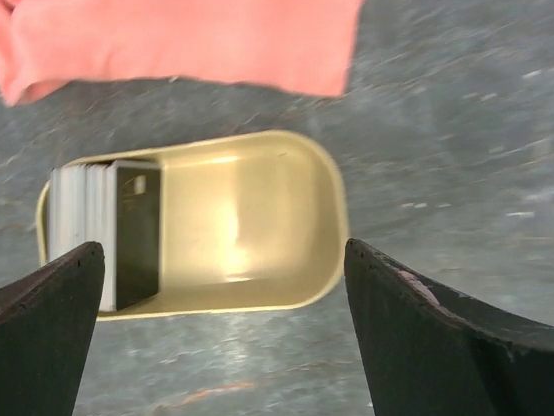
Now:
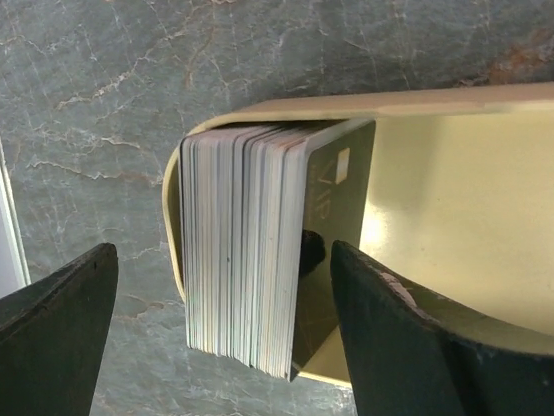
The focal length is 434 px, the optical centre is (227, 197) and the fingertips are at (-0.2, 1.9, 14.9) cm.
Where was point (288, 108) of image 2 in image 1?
[111, 154]
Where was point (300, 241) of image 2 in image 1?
[115, 216]
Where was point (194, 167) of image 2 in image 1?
[59, 183]
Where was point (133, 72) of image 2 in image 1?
[20, 155]
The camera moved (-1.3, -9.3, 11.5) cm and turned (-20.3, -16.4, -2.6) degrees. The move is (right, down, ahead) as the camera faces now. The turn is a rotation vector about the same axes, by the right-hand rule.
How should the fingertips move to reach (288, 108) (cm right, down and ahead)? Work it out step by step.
Match in image 1: (111, 154)
Lens distortion: small
Corrected for the turn = (111, 154) rotated by (20.3, 16.4, 2.6) degrees = (240, -13)
Disparity in y = -13 - 108 = -121 px
Pixels from centre = -13 - 197 = -210 px
Depth = (focal length · move down - pixels from centre · move ahead) / disparity = (434 · (-9.3) - (-210) · 11.5) / (-121) = (-4036.2 - (-2415)) / (-121) = -1621.2 / (-121) = 13.4 cm
Right of the camera = (x - centre x) · depth / focal length = (288 - 227) · 13.4 / 434 = 1.9 cm
Down from the camera = (y - centre y) · depth / focal length = (108 - 197) · 13.4 / 434 = -2.7 cm
From the fingertips = (right, down, depth) - fingertips = (1.9, -2.7, 13.4) - (-0.2, 1.9, 14.9) = (2.1, -4.6, -1.5) cm
Would the fingertips close on that exact spot? no
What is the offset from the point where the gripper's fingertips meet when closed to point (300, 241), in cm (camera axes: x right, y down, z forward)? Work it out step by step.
Match in image 1: (115, 216)
Lens distortion: small
Corrected for the turn = (115, 216) rotated by (20.3, 16.4, 2.6) degrees = (243, 56)
Disparity in y = 56 - 241 = -185 px
Pixels from centre = 56 - 197 = -141 px
Depth = (focal length · move down - pixels from centre · move ahead) / disparity = (434 · (-9.3) - (-141) · 11.5) / (-185) = (-4036.2 - (-1621.5)) / (-185) = -2414.7 / (-185) = 13.1 cm
Right of the camera = (x - centre x) · depth / focal length = (300 - 227) · 13.1 / 434 = 2.2 cm
Down from the camera = (y - centre y) · depth / focal length = (241 - 197) · 13.1 / 434 = 1.3 cm
From the fingertips = (right, down, depth) - fingertips = (2.2, 1.3, 13.1) - (-0.2, 1.9, 14.9) = (2.4, -0.6, -1.8) cm
Would the fingertips close on that exact spot? maybe
